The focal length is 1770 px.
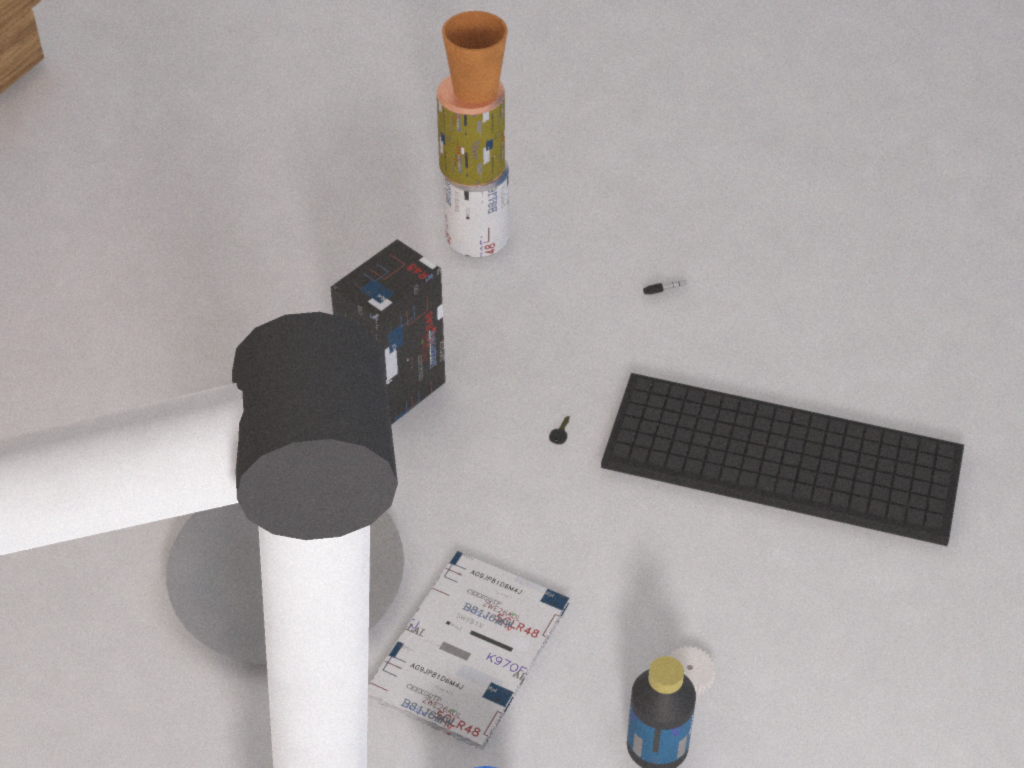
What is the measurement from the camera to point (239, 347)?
1.07 m

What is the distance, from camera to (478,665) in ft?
5.48

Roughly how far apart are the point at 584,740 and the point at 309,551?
0.61m

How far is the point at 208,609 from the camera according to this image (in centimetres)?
171.3

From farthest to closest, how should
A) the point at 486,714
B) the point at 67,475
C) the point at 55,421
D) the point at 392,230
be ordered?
the point at 392,230
the point at 55,421
the point at 486,714
the point at 67,475

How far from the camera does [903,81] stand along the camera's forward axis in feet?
7.45

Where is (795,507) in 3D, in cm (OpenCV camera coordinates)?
(28.7, 12.5, 179.9)

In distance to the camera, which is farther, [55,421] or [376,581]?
[55,421]

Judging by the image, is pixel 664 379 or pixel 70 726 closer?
pixel 70 726

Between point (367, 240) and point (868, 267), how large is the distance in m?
0.58

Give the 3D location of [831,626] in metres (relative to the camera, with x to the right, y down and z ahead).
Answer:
(0.309, 0.234, 1.714)

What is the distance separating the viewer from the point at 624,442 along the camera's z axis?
6.058ft

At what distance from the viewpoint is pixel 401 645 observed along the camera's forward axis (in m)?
1.69

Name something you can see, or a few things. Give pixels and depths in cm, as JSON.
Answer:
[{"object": "plug", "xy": [662, 287], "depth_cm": 200.9}, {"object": "bottle", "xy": [661, 715], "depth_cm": 154.2}]

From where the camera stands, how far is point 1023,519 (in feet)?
5.91

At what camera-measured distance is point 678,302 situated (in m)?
2.01

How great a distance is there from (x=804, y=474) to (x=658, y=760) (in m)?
0.37

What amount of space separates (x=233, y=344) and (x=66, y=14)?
66.5 cm
